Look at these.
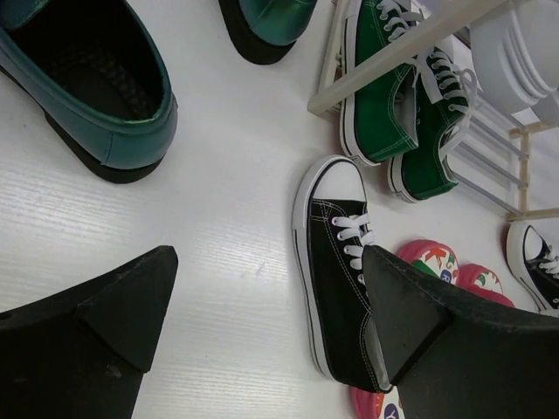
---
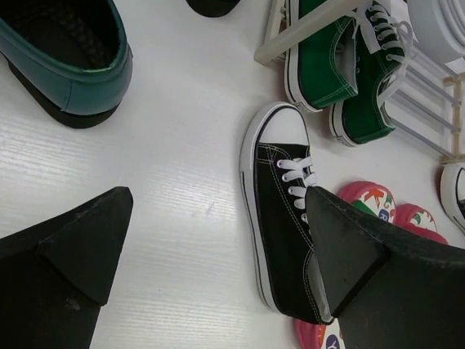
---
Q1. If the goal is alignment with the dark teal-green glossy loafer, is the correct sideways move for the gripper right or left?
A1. left

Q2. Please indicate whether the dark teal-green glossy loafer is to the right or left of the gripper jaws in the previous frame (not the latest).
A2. left

